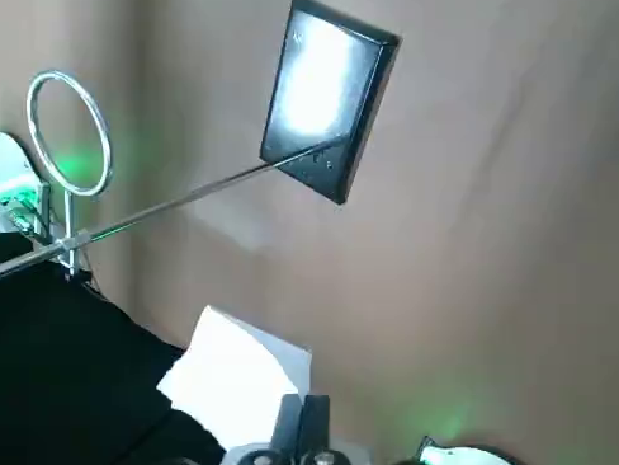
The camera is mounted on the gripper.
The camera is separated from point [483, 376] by sixty centimetres.
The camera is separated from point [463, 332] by sixty centimetres.
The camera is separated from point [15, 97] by ninety-five centimetres.
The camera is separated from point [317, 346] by seventy-five centimetres.
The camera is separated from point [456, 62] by forty-eight centimetres.
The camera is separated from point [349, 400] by seventy-six centimetres.
